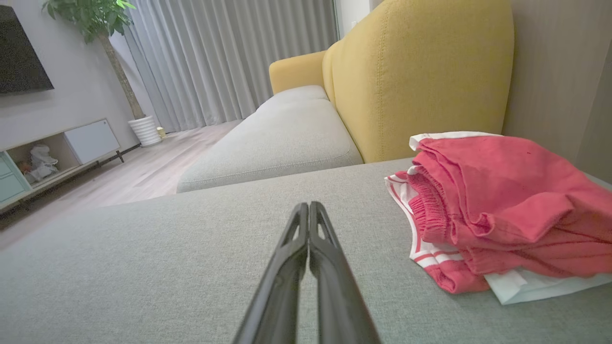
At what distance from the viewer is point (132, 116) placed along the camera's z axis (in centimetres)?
312.8

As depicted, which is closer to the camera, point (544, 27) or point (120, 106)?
point (544, 27)

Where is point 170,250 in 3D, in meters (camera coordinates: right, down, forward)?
(-0.173, 0.076, 0.298)

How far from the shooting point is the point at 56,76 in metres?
2.218

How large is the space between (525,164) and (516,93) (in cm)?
41.9

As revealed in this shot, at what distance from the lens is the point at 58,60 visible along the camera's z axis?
2.245 meters

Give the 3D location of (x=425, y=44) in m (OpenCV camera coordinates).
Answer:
(0.231, -0.286, 0.450)

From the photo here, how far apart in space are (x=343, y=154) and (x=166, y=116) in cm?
404.3

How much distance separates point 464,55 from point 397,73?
5.12 inches

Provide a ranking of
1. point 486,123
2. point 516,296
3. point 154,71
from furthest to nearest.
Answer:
point 154,71
point 486,123
point 516,296

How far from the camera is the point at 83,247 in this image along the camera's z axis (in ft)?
1.148

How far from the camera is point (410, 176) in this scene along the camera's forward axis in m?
0.265

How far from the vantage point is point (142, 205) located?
472 mm

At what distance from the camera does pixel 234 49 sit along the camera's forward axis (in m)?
3.306

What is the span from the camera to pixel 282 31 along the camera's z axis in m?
3.226

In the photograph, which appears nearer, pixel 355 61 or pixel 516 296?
pixel 516 296

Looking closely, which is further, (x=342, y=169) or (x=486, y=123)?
(x=486, y=123)

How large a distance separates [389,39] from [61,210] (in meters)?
2.277

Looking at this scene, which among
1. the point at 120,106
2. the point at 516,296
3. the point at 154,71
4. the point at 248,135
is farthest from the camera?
the point at 154,71

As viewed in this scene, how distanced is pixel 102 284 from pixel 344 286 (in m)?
0.333

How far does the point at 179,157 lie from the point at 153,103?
2083 mm

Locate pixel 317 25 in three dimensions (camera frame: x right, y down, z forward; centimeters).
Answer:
(15.4, -227.7, 318.5)

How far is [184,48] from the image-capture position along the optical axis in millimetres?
3294
